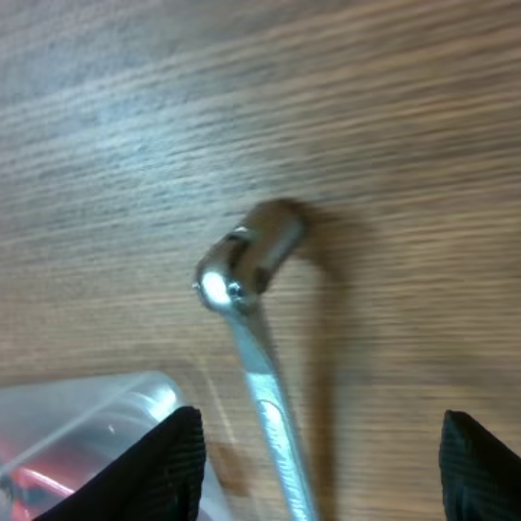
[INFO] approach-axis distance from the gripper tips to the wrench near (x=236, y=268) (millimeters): 21
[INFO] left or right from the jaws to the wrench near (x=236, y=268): left
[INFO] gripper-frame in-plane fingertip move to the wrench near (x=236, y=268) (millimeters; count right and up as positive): -19, 26
